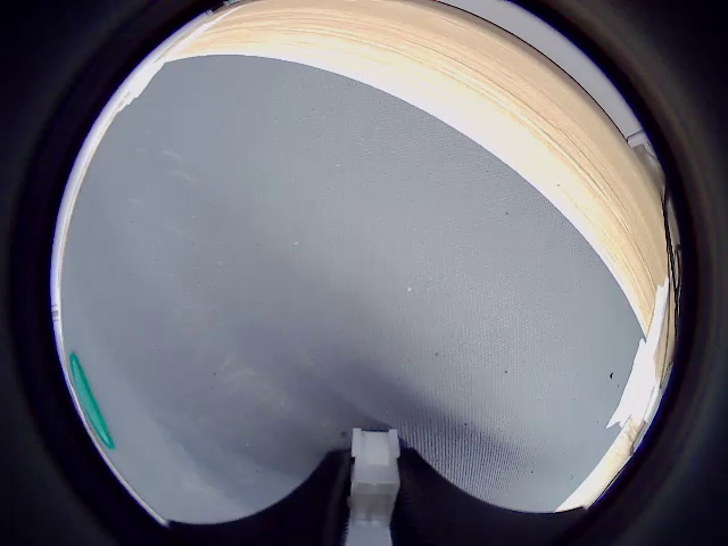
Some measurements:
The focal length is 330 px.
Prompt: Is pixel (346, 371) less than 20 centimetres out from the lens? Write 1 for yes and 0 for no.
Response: 1

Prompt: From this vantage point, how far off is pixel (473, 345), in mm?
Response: Somewhere near 77 millimetres.

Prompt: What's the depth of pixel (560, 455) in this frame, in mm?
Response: Approximately 74 millimetres.

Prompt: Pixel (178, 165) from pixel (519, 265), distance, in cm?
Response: Close to 11 centimetres.

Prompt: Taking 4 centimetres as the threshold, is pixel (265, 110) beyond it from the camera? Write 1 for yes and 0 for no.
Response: 1

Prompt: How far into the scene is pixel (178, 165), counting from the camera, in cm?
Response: About 8 centimetres.

